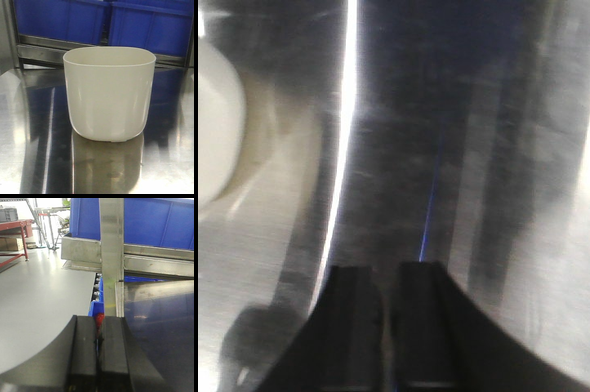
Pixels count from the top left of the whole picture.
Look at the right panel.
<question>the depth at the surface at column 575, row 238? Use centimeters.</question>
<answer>That's 23.8 cm.</answer>
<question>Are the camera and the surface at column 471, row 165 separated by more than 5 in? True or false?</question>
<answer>true</answer>
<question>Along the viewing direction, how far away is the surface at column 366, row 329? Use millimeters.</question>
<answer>84 mm, roughly.</answer>
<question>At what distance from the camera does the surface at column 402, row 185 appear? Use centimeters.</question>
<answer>It's 24.2 cm away.</answer>
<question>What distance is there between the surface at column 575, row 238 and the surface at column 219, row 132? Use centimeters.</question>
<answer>I get 22.0 cm.</answer>
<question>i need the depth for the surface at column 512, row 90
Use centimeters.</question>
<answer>Depth: 24.1 cm.</answer>
